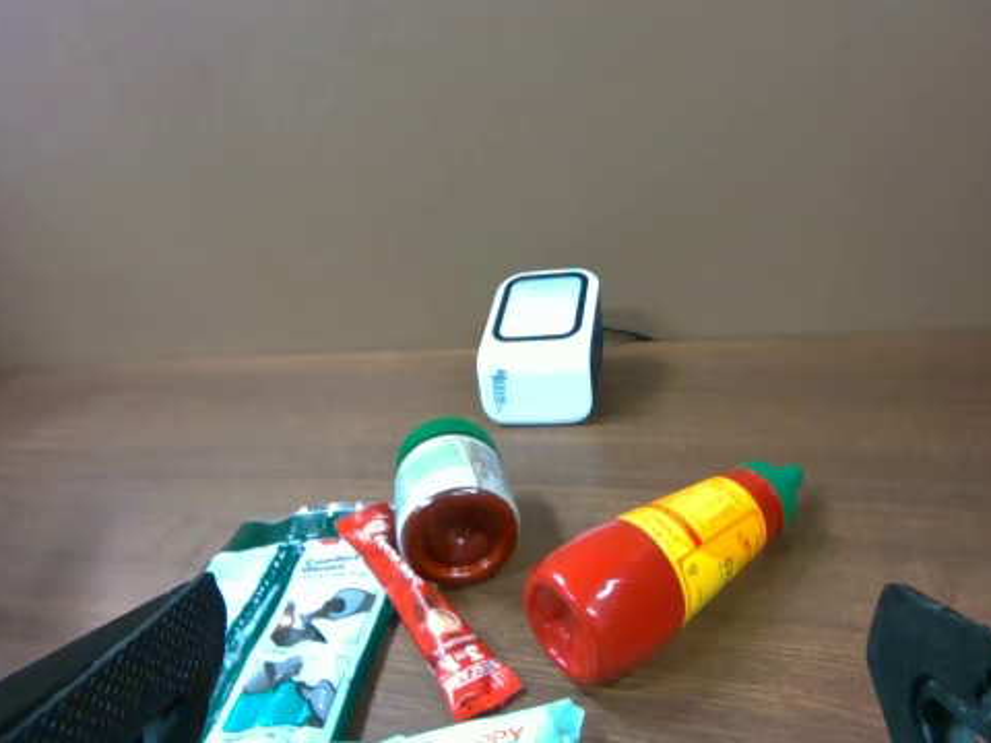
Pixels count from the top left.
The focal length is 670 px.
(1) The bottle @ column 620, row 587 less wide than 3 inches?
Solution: yes
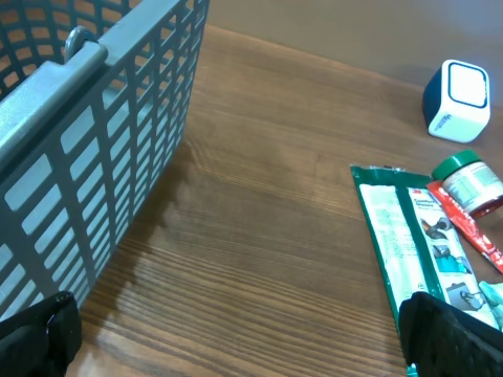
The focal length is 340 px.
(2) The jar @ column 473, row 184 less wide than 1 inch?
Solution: no
